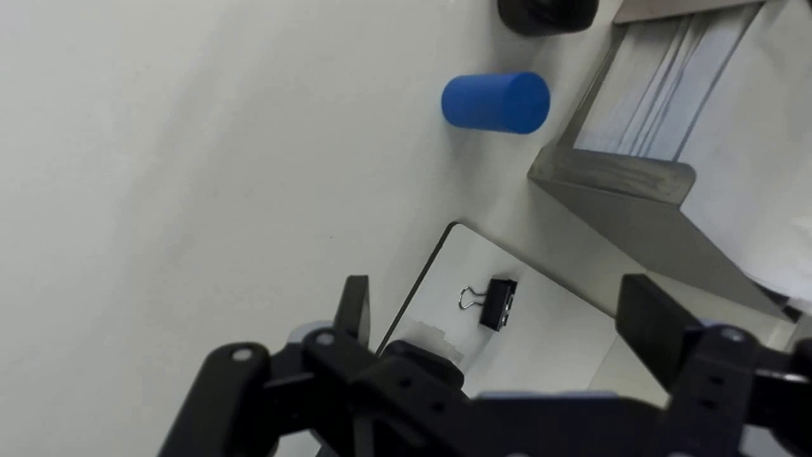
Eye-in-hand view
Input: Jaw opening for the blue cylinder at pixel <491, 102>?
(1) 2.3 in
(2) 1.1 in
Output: (2)
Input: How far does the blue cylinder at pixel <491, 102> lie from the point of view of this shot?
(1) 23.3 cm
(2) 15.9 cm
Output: (1)
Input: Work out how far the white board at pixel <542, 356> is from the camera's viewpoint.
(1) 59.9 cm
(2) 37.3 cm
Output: (2)
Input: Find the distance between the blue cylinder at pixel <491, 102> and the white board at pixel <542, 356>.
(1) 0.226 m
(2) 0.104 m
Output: (1)
